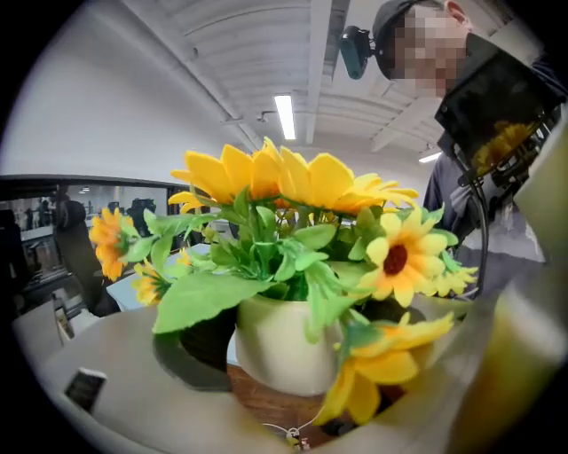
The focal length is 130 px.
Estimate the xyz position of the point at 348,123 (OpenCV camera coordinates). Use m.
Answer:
(1.130, -2.116, 2.417)

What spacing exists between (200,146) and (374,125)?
11.371ft

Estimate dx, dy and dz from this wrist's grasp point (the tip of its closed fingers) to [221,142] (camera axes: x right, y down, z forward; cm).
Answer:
(-161.2, -174.3, 229.3)

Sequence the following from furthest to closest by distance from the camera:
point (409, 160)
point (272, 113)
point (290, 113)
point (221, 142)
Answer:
point (409, 160) > point (221, 142) > point (272, 113) > point (290, 113)

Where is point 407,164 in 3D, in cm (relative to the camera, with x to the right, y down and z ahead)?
(319.0, -161.5, 298.7)

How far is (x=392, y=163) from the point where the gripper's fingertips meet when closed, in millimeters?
4252

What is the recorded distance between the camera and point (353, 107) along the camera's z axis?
186.5cm

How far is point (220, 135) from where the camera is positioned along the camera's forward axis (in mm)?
2300

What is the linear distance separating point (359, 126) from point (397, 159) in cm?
154.6

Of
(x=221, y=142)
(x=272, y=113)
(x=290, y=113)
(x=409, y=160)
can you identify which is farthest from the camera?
(x=409, y=160)

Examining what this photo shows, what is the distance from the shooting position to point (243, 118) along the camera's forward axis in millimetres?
1673

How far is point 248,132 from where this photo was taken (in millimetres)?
2115

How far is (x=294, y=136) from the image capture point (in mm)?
2225

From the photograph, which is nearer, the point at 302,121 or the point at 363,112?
the point at 363,112

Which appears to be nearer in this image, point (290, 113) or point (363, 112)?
point (290, 113)

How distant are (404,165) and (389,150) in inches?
24.79

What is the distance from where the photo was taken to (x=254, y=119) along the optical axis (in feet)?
5.71

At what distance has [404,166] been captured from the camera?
3.01 metres

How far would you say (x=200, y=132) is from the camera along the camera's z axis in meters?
1.74

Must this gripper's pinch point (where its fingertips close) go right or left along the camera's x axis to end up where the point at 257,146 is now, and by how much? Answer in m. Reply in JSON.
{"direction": "left", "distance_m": 0.875}

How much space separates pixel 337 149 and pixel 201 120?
302.0cm

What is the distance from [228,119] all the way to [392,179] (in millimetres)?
3989

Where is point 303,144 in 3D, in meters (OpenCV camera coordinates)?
(0.195, -1.927, 3.118)

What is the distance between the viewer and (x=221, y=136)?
2341 mm

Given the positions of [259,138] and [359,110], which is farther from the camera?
[259,138]

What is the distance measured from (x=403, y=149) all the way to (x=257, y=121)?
385.0 cm
